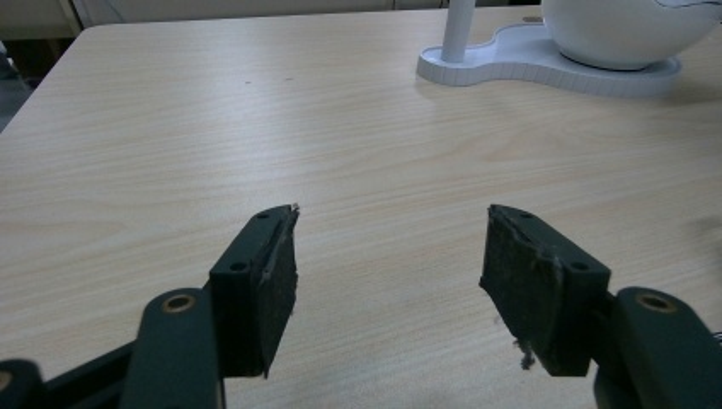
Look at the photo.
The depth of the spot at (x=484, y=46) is 13.6 inches.
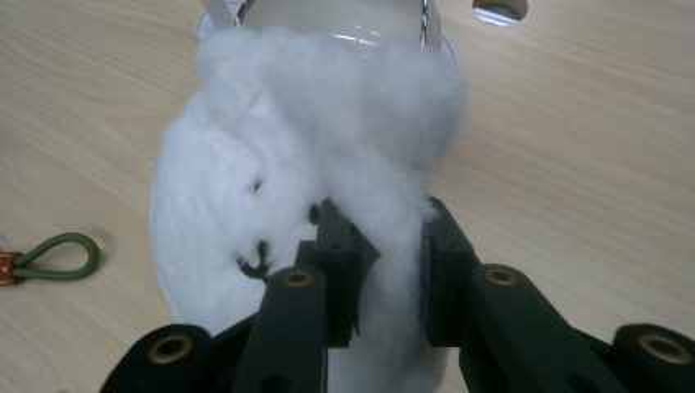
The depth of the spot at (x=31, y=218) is 11.5 inches.
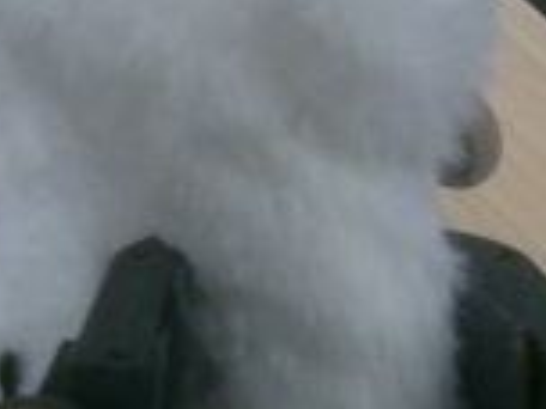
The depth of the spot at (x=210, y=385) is 3.7 inches.
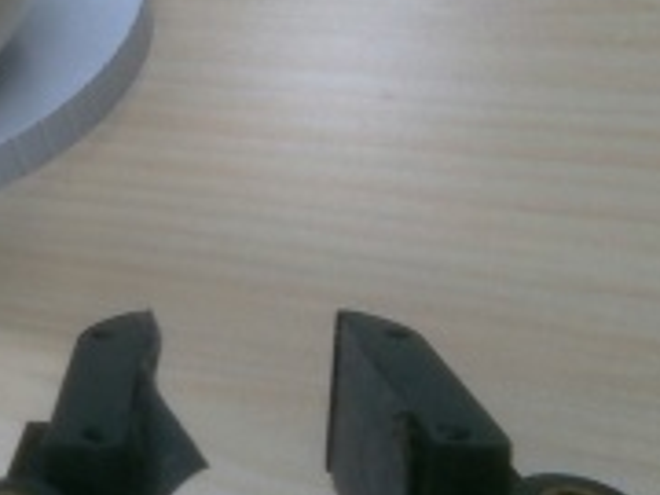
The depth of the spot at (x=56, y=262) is 8.4 inches.
